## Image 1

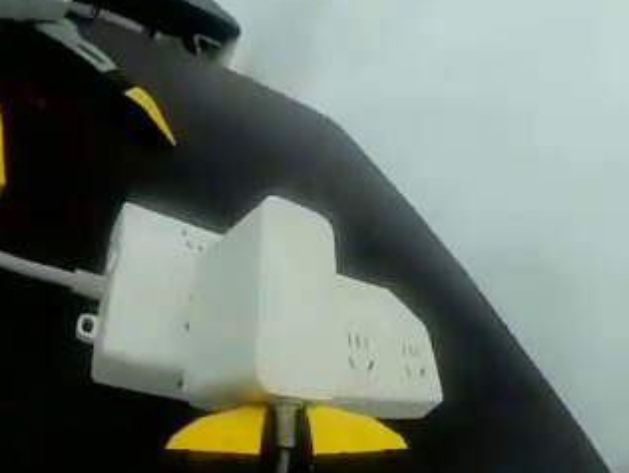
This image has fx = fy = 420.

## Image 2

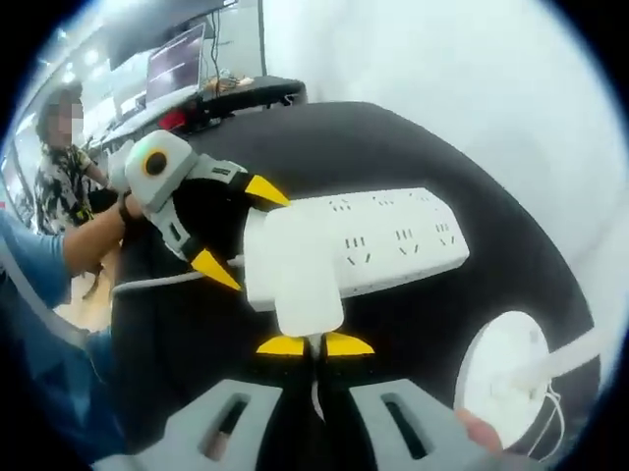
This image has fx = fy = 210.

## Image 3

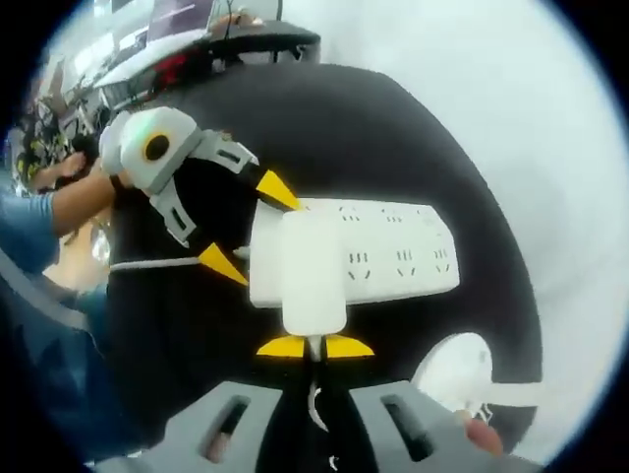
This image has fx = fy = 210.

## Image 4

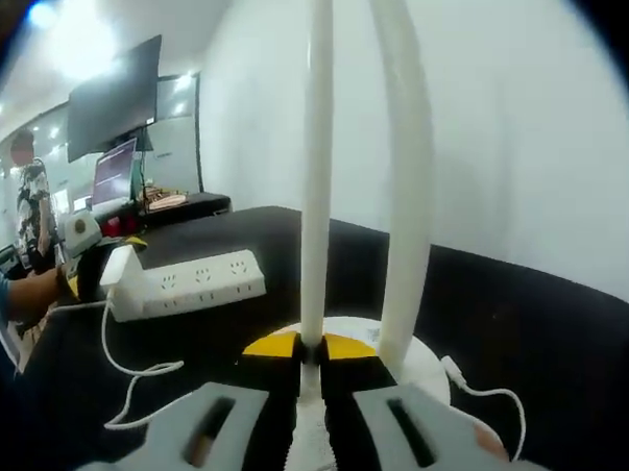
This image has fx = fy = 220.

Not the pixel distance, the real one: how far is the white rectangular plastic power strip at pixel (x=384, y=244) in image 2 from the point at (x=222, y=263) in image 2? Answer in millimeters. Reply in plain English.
It's about 132 millimetres.
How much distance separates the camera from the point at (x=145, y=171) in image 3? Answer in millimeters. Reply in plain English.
That's 123 millimetres.
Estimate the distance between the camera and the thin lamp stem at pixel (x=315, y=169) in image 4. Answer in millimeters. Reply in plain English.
81 millimetres from the camera.
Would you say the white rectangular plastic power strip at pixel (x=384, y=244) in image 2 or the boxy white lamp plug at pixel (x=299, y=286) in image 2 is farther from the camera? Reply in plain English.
the white rectangular plastic power strip
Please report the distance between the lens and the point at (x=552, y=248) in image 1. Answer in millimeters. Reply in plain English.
It's 476 millimetres away.
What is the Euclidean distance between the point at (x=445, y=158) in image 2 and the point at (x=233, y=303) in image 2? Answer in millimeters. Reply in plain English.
It comes to 437 millimetres.
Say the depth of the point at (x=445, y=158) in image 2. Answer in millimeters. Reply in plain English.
342 millimetres, roughly.
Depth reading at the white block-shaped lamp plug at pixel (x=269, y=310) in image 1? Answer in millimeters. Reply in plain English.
It's about 115 millimetres away.
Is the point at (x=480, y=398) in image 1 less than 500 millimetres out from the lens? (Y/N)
Y
